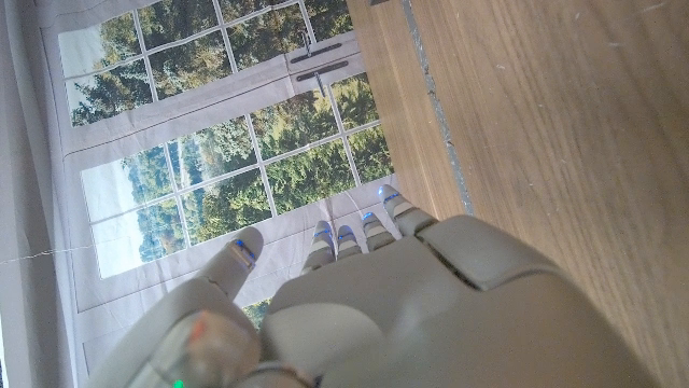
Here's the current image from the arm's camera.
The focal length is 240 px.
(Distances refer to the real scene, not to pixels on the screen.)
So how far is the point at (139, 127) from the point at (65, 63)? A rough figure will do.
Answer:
~25 cm
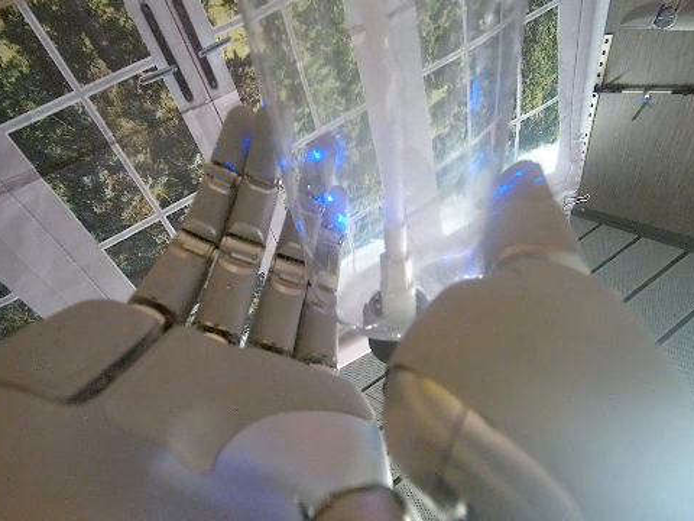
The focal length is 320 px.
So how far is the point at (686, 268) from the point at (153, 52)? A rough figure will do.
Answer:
~229 cm
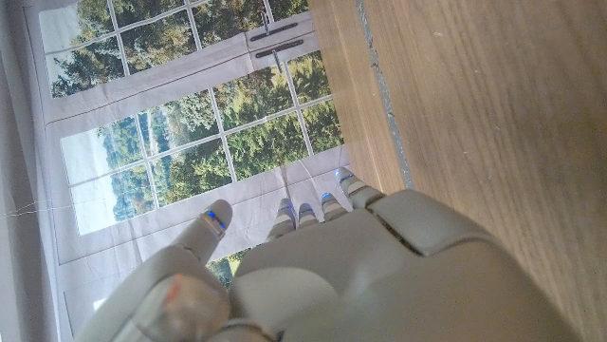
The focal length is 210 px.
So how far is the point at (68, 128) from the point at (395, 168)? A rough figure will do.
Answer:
~76 cm
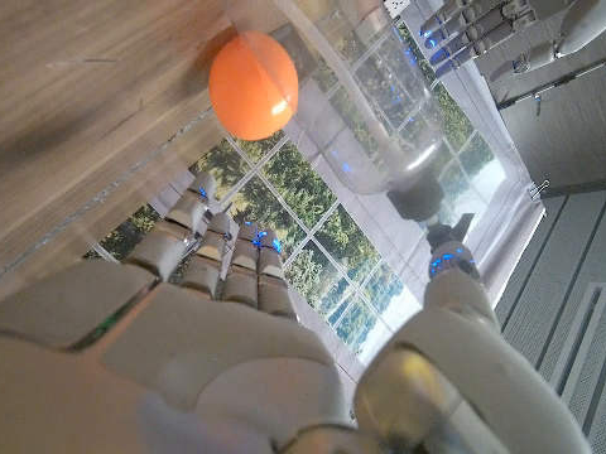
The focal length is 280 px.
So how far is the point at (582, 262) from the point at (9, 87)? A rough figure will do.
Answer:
~215 cm
